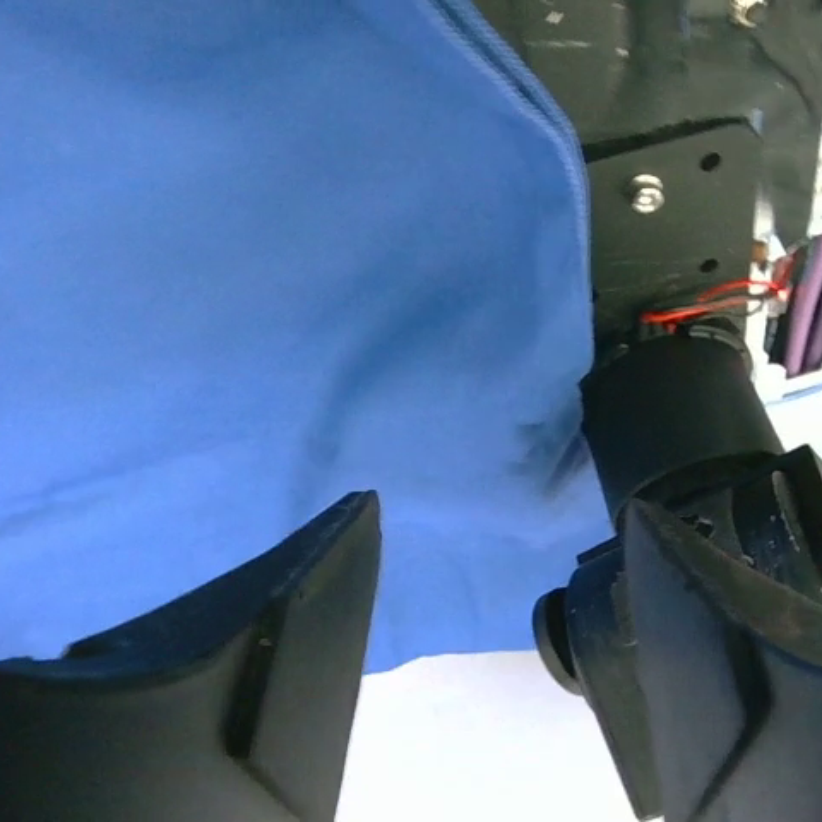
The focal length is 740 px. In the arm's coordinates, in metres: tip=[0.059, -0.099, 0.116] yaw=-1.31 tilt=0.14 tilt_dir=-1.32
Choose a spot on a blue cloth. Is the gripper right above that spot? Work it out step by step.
Blue cloth: at (187, 226)
Spot straight below the gripper: (451, 205)
Gap right in the image ≈ -0.074 m
Gap up in the image ≈ 0.003 m
Image right, in the arm's axes = (cos(yaw), sin(yaw)) = (cos(-1.31), sin(-1.31)) = (0.258, -0.966)
Image up, in the arm's axes = (-sin(yaw), cos(yaw)) = (0.966, 0.258)
Move = gap right × image right + gap up × image up = -0.074 × (0.258, -0.966) + 0.003 × (0.966, 0.258) = (-0.016, 0.072) m
New position = tip + move = (0.059, -0.099) + (-0.016, 0.072) = (0.043, -0.027) m
Length of the move = √((-0.016)² + 0.072²) = 0.074 m
Lined up (within 0.02 m)? 0.074 ≥ 0.02, so no
